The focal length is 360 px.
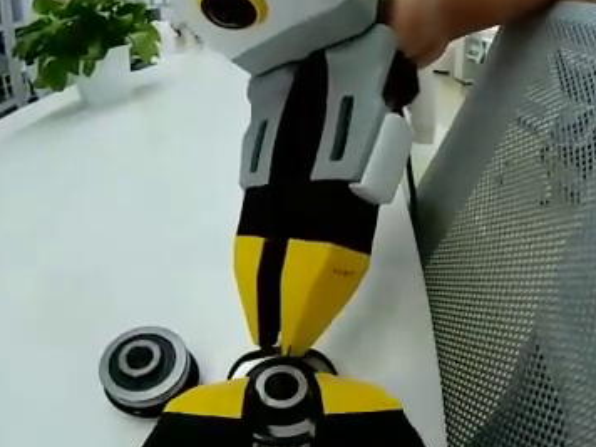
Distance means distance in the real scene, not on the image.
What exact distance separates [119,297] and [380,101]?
0.580 ft

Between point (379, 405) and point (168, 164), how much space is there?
1.079ft

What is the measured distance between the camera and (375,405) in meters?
0.086

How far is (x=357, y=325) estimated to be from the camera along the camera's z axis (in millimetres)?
172

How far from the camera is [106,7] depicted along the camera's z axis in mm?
600

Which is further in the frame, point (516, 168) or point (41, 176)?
point (41, 176)

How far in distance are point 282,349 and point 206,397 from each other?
2.00 inches

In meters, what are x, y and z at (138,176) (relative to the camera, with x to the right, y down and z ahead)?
(-0.163, -0.047, 0.333)

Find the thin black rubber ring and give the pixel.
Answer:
[270, 352]

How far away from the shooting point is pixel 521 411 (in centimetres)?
11.7

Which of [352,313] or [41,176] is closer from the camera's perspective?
[352,313]

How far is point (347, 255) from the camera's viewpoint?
12.2 centimetres

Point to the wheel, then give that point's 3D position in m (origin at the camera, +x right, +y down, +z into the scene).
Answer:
[280, 390], at (-0.007, 0.065, 0.128)

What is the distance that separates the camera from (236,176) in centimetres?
31.9

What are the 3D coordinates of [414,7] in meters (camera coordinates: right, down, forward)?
(0.062, -0.114, 0.155)

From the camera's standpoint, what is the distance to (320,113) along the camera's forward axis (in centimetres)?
15.0

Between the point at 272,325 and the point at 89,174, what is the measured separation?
321mm

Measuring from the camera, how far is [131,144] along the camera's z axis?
1.391ft
